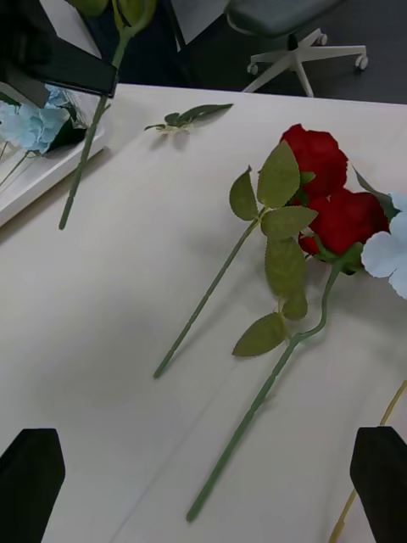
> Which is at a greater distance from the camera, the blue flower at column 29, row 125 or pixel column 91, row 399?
blue flower at column 29, row 125
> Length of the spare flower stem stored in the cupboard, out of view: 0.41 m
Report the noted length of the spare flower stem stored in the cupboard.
0.41 m
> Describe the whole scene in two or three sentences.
Artificial flowers and leafy green stems lie on a white table, including red roses and pale blue flowers. A dark gripper-like part at the upper left is near another green stem, and two black fingers show at the lower edges. An office chair stands on a dark floor in the background.
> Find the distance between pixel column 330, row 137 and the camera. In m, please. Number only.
0.341
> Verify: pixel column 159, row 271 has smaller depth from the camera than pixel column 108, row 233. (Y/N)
Y
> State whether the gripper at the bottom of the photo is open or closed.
The gripper is open.
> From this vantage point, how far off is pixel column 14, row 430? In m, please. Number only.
0.355
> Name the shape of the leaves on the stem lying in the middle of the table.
Oval with pointed tips
